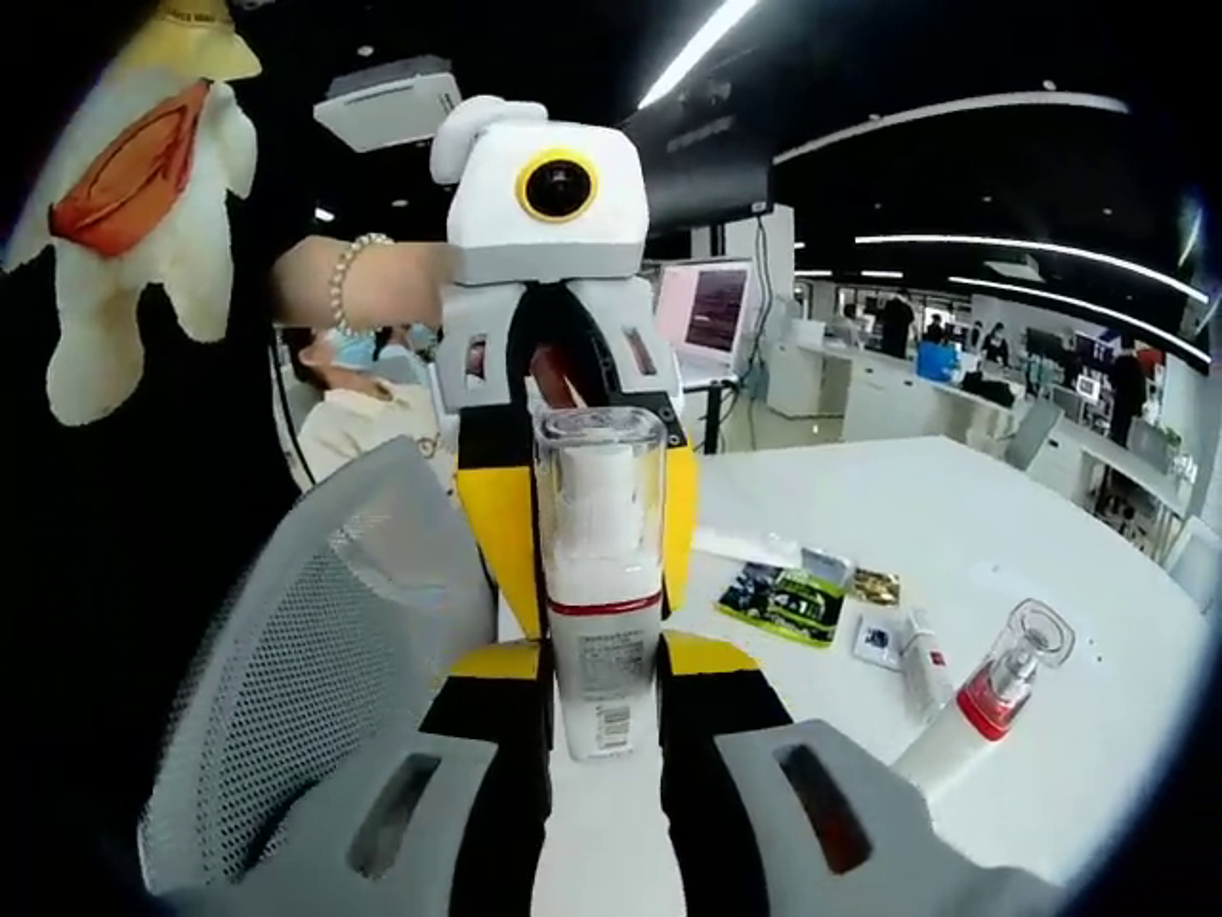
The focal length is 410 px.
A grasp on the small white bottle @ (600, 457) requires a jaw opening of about 0.027 m.
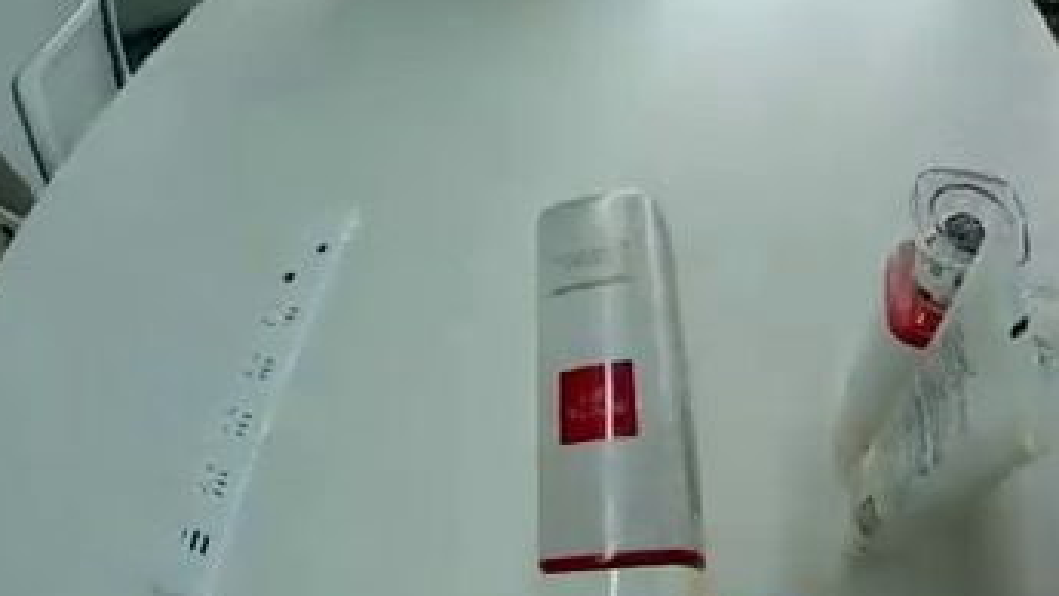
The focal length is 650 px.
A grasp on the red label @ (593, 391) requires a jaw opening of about 0.015 m.
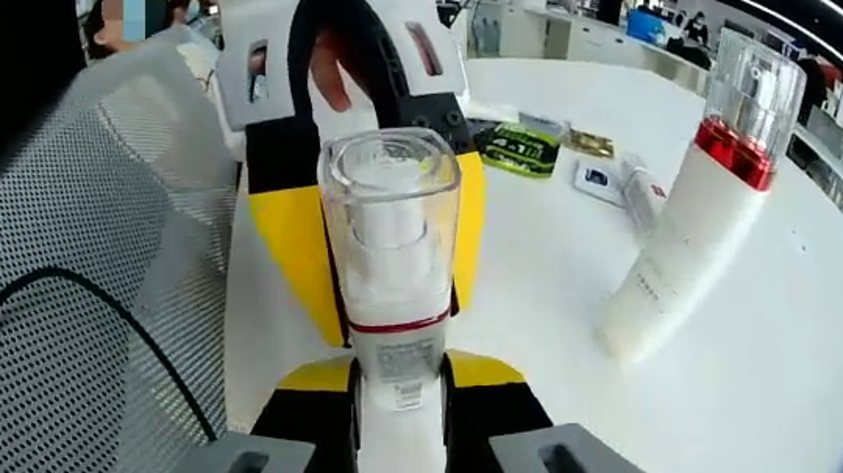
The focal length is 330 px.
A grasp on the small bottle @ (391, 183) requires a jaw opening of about 0.027 m.
